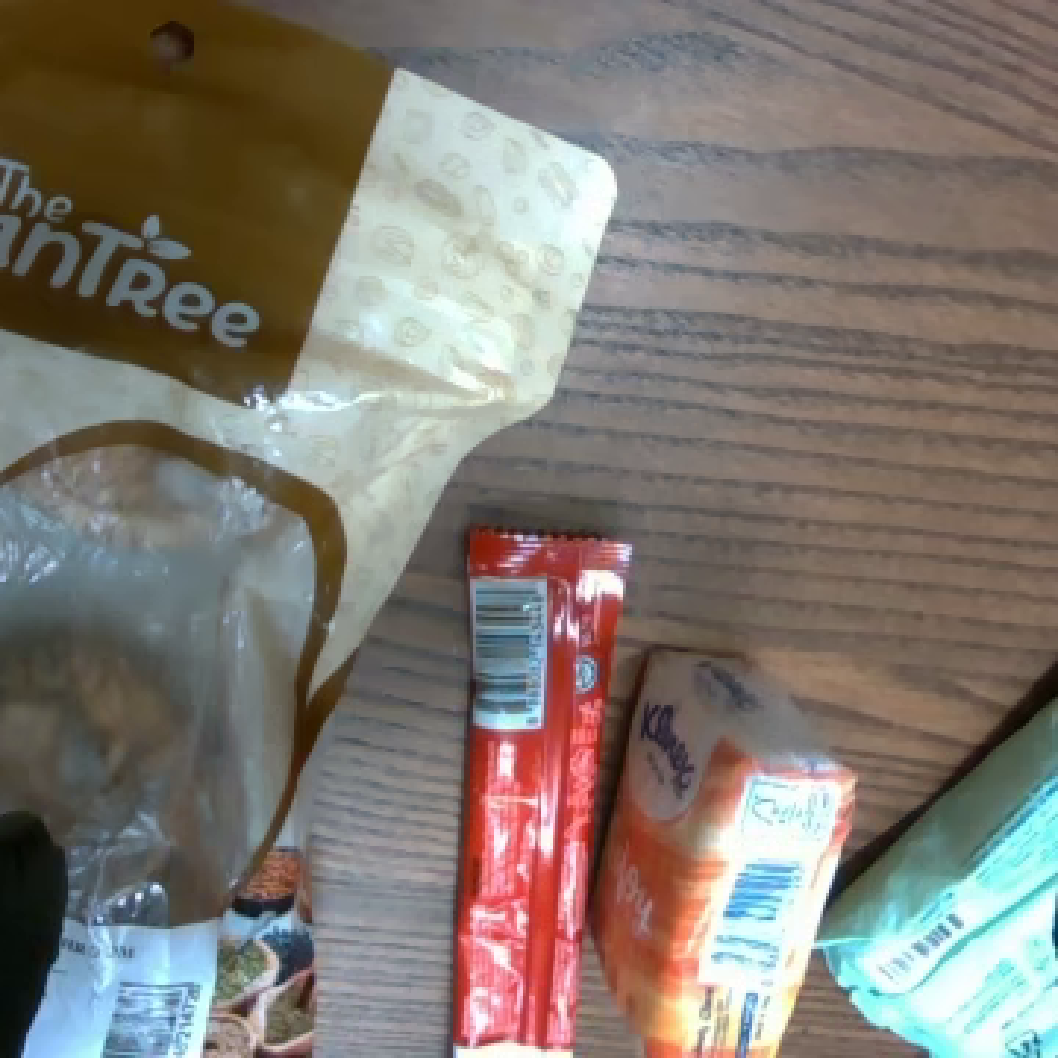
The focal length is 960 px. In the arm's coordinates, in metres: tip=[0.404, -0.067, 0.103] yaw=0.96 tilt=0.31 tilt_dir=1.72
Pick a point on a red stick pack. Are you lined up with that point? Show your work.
Red stick pack: at (542, 577)
Going straight down, the gripper lands at: (423, 568)
Error right in the image ≈ 0.023 m
Error up in the image ≈ 0.000 m
Image right, in the arm's axes = (cos(yaw), sin(yaw)) = (cos(0.96), sin(0.96)) = (0.574, 0.819)
Image up, in the arm's axes = (-sin(yaw), cos(yaw)) = (-0.819, 0.574)
Move = error right * image right + error up * image up = 0.023 * (0.574, 0.819) + 0.000 * (-0.819, 0.574) = (0.013, 0.019) m
New position = tip + move = (0.404, -0.067) + (0.013, 0.019) = (0.417, -0.048) m
Length of the move = sqrt(0.013^2 + 0.019^2) = 0.023 m
Lined up (within 0.02 m)? 0.023 >= 0.02, so no
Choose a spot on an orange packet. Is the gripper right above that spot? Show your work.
Orange packet: at (733, 812)
Going straight down, the gripper lands at: (423, 568)
Error right in the image ≈ 0.049 m
Error up in the image ≈ -0.034 m
Image right, in the arm's axes = (cos(yaw), sin(yaw)) = (cos(0.96), sin(0.96)) = (0.574, 0.819)
Image up, in the arm's axes = (-sin(yaw), cos(yaw)) = (-0.819, 0.574)
Move = error right * image right + error up * image up = 0.049 * (0.574, 0.819) + (-0.034) * (-0.819, 0.574) = (0.056, 0.021) m
New position = tip + move = (0.404, -0.067) + (0.056, 0.021) = (0.460, -0.046) m
Length of the move = sqrt(0.056^2 + 0.021^2) = 0.060 m
Lined up (within 0.02 m)? 0.060 >= 0.02, so no
